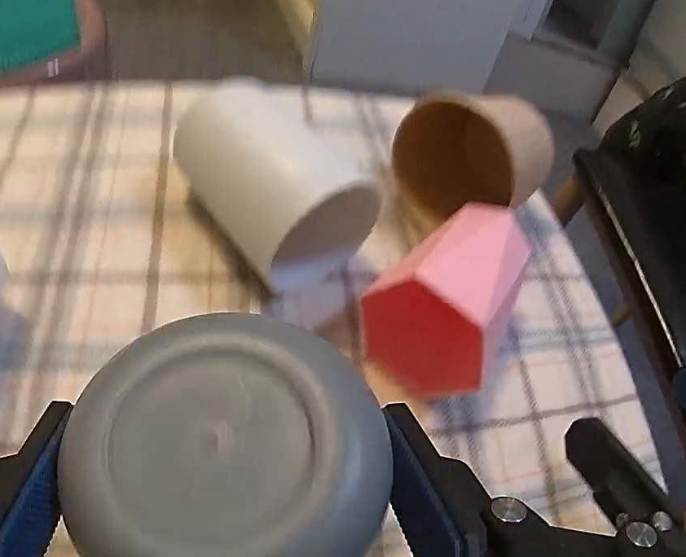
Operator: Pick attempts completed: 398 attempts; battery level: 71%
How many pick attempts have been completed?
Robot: 398 pick attempts have been completed.
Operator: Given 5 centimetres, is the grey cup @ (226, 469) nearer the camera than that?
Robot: nope
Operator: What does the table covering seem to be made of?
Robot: Woven fabric
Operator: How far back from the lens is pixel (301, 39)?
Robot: 144.4 centimetres
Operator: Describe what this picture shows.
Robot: A gripper holds a round grey object above a table with a checked cloth, where a white, a brown and a pink cup-like object lie on their sides, with a dark chair to the right.
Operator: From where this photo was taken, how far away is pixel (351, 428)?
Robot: 8.9 centimetres
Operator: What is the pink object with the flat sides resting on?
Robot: It is resting on a table covered with a checked cloth.
